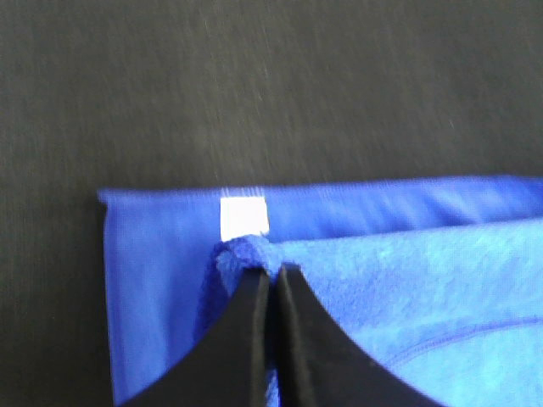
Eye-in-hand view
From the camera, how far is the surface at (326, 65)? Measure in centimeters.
It's 28.1 cm away.
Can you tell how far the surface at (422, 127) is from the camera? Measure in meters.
0.292 m.
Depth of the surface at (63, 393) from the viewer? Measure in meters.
It's roughly 0.168 m from the lens.
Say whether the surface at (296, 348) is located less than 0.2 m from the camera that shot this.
Yes.
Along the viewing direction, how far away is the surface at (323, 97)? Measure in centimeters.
That's 27.0 cm.
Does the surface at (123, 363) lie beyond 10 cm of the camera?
Yes.
